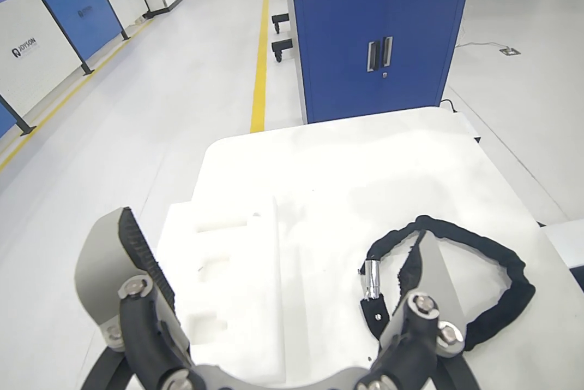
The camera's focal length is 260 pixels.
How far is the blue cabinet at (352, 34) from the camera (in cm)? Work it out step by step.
True span ≈ 63.7 cm
Edge pixels: (294, 43), (461, 19)
Span in the image = √((461 - 294)² + (43 - 19)²) = 169 px
Depth = focal length × true span / span in the image = 260 × 63.7 / 169 = 98.0 cm
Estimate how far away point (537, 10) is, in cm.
234.6
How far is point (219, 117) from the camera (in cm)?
198.2
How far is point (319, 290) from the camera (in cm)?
38.1
